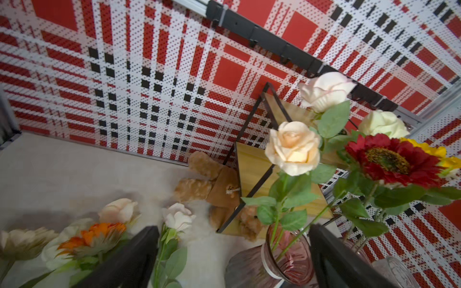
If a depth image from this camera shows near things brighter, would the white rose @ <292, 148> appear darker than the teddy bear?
no
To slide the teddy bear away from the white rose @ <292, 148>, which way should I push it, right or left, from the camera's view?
left
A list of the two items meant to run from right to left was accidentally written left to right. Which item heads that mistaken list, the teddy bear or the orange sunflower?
the orange sunflower
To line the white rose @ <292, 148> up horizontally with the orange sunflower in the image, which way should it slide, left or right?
left
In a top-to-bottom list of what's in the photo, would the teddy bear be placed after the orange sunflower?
no
